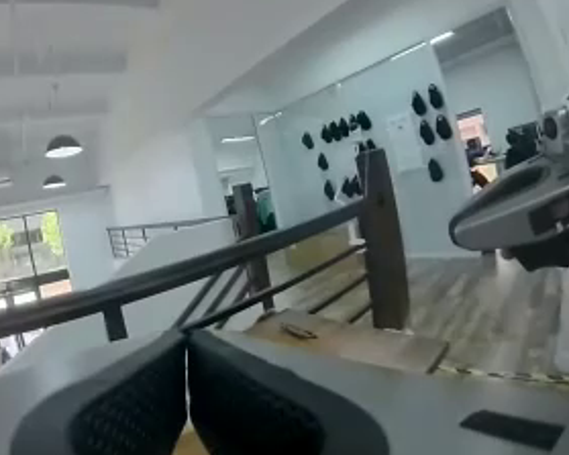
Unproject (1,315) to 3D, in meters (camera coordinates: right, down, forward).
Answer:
(-0.732, 0.275, 0.597)

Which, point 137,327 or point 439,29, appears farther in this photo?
point 439,29

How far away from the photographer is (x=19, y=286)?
4.695m

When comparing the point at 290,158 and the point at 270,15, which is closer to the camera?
the point at 270,15

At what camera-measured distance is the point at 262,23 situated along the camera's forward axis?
210.8 centimetres

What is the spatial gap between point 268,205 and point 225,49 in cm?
278.5

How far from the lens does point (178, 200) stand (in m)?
4.087

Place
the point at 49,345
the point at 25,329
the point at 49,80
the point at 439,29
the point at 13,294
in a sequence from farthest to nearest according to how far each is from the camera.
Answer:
the point at 13,294, the point at 49,80, the point at 439,29, the point at 49,345, the point at 25,329

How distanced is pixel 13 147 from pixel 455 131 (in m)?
7.057

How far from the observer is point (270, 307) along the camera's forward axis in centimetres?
303.1

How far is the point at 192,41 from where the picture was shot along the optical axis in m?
2.708

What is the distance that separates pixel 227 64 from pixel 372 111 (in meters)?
2.001

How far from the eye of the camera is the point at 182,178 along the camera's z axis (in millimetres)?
3846

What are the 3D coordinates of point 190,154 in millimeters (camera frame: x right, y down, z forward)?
(-1147, -919, 3659)

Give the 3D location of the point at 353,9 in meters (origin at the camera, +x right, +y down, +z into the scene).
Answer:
(0.554, -1.427, 1.846)

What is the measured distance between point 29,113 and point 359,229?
18.061ft

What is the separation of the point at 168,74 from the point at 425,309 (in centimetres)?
352.4

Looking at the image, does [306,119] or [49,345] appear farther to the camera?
[306,119]

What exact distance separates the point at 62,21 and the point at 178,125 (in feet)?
6.586

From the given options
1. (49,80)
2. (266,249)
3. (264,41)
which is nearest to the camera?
(266,249)

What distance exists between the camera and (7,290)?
4532mm

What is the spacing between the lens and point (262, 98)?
4.148 metres

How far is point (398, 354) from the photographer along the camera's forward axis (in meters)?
0.800
